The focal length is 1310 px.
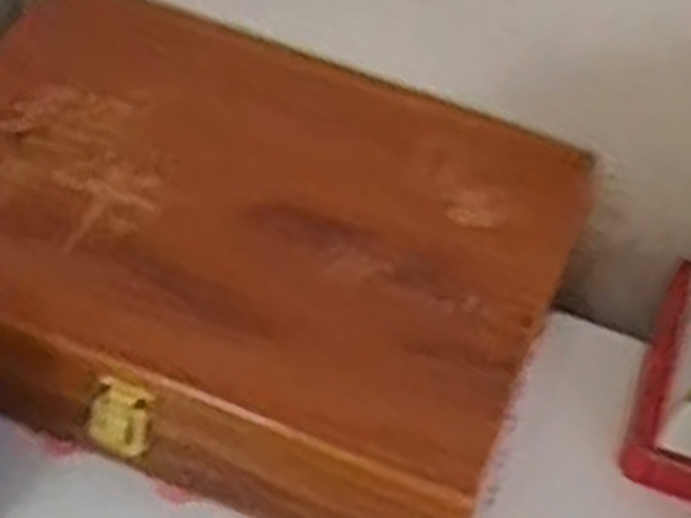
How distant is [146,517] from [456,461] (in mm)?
125

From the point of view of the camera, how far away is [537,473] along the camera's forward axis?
0.57m

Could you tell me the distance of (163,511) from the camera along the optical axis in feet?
1.69

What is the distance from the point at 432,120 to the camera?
0.61m

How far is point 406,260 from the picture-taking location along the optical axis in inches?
21.55

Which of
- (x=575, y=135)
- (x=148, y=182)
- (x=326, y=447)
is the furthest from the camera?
(x=575, y=135)

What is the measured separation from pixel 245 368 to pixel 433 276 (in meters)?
0.09

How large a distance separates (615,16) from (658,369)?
155mm

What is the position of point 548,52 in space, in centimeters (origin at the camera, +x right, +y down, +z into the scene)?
(8.8, -8.9, 59.9)

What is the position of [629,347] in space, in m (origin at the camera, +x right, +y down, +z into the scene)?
(0.133, 0.043, 0.634)

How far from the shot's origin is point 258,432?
496 millimetres

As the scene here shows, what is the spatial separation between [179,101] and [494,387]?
0.658 ft

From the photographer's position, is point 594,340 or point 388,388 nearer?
point 388,388

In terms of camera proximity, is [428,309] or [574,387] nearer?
[428,309]

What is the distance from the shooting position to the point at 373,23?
602 millimetres

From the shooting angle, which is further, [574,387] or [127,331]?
[574,387]

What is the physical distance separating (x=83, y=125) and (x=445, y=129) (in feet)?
0.54

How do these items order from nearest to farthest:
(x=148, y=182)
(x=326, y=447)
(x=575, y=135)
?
(x=326, y=447), (x=148, y=182), (x=575, y=135)

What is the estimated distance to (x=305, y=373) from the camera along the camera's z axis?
0.50m

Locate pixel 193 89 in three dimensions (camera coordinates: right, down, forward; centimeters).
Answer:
(-7.0, -7.7, 60.5)

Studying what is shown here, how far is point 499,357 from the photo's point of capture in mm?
521

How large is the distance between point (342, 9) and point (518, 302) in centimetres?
15.8

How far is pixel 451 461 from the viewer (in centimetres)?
49.5
